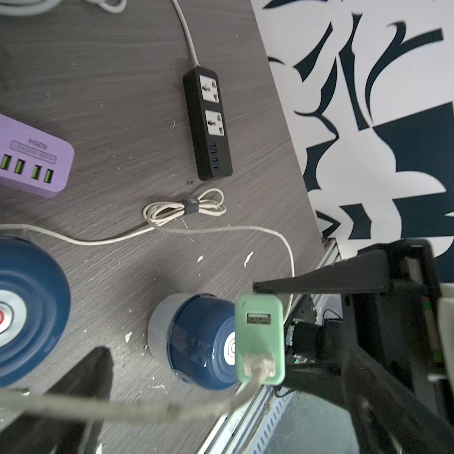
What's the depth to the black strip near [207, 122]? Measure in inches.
~15.1 inches

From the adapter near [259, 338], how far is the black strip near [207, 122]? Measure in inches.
~12.8 inches

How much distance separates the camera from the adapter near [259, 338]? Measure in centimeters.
~12.6 centimeters

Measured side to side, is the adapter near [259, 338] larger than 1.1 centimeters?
yes

